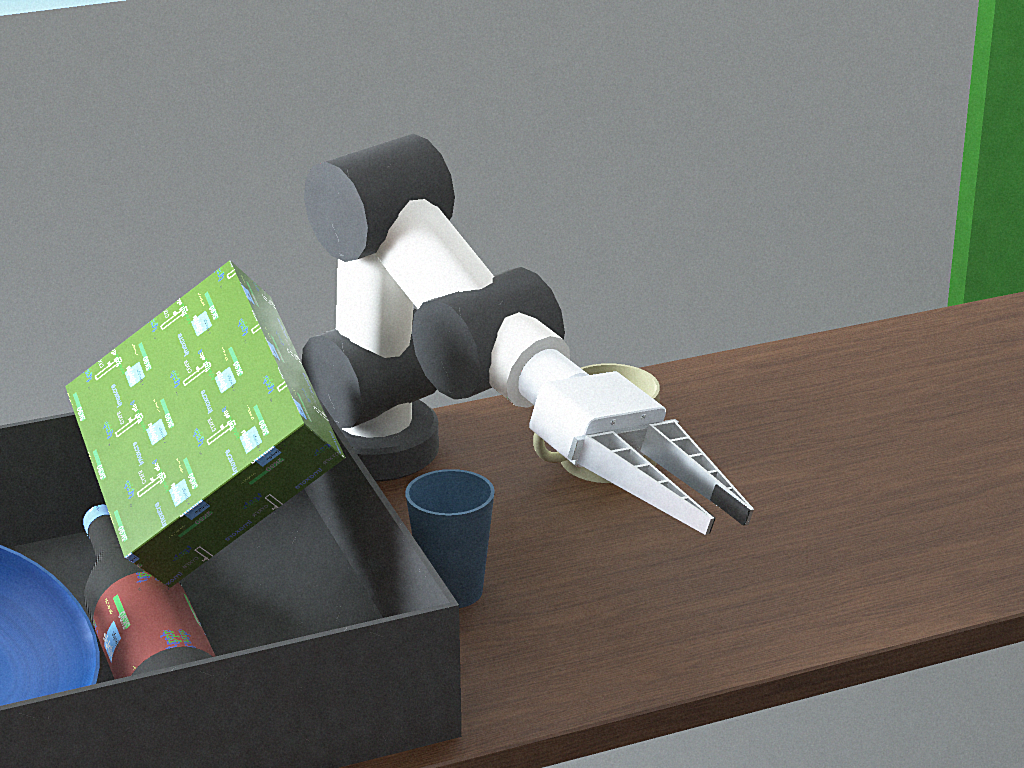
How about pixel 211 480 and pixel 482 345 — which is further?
pixel 482 345

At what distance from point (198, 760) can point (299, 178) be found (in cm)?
358.4

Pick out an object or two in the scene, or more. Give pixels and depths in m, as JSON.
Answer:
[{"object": "box", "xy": [201, 425], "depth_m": 1.620}]

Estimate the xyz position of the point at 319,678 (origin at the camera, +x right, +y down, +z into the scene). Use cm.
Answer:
(-13.9, 21.3, 150.9)

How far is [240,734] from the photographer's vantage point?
150.4 centimetres

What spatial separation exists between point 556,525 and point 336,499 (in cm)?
20.0

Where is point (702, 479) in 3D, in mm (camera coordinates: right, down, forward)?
(151, 76, 1660)

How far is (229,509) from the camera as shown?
5.244 feet

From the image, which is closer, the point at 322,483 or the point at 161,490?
the point at 161,490

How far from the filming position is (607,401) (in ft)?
5.549

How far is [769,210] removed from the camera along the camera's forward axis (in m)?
4.807

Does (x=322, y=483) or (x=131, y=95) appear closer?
(x=322, y=483)

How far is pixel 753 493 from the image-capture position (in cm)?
189.6

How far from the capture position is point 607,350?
13.746 feet

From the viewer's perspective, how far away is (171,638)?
156.3 centimetres

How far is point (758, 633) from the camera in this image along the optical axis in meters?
1.702

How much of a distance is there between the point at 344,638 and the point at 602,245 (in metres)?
3.193

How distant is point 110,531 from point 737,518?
1.711 ft
